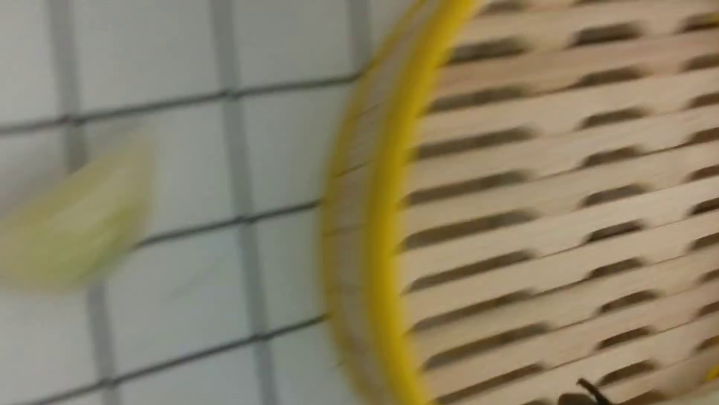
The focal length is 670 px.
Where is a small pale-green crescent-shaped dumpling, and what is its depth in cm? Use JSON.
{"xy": [52, 246], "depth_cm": 21.6}
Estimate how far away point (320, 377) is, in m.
0.252
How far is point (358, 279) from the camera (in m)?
0.194
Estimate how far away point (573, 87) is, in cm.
25.6
